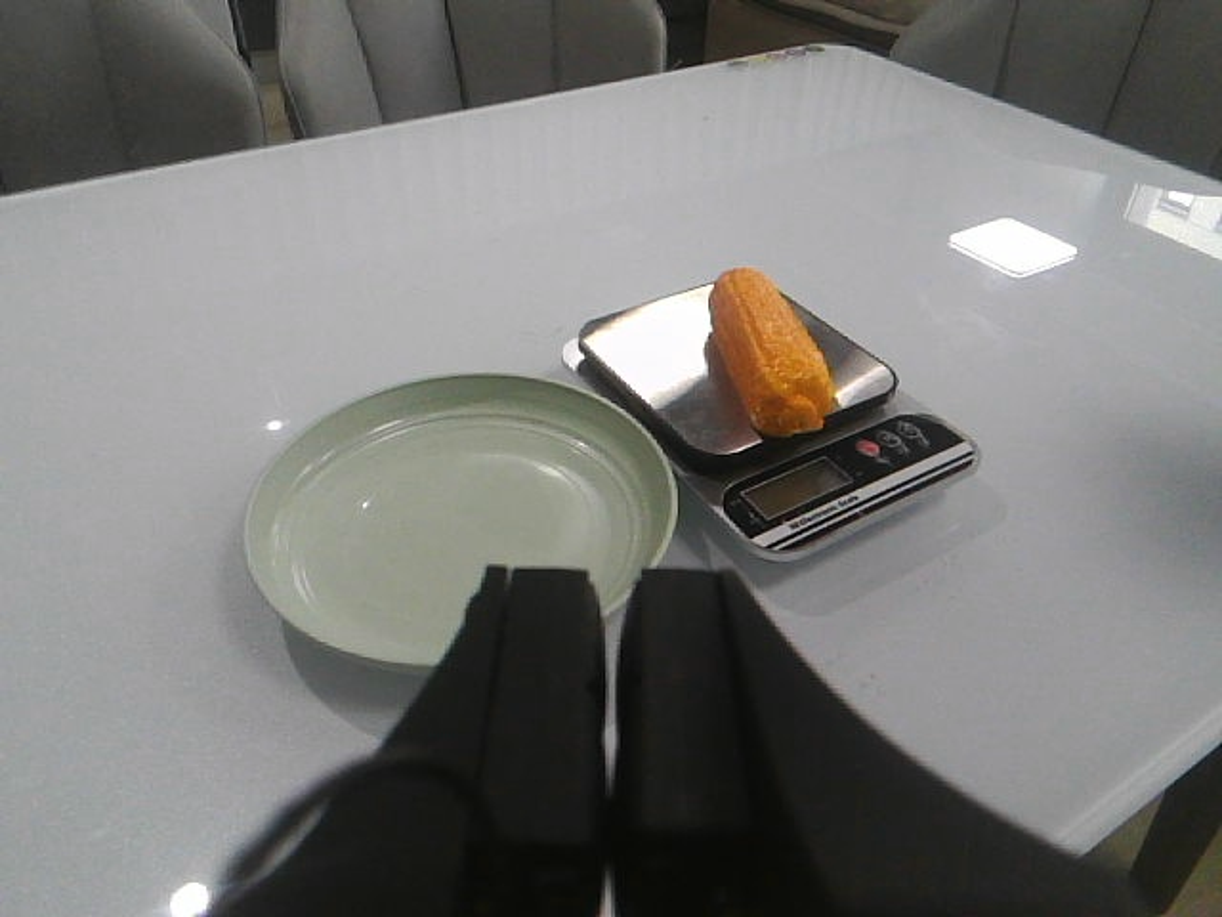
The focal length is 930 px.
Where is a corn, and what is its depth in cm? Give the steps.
Location: (774, 362)
Edge pixels: (727, 371), (808, 333)
Span in pixels = √((808 − 727)² + (371 − 333)²) = 89 px
True span ≈ 4.5 cm
Distance = focal length × true span / span in pixels = 930 × 4.5 / 89 = 47.0 cm
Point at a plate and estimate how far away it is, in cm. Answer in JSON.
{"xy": [430, 482], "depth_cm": 47.5}
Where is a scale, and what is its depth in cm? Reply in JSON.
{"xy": [791, 495], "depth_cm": 44.9}
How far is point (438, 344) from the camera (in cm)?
59.2
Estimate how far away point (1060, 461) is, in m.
0.511
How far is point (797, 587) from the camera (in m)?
0.434
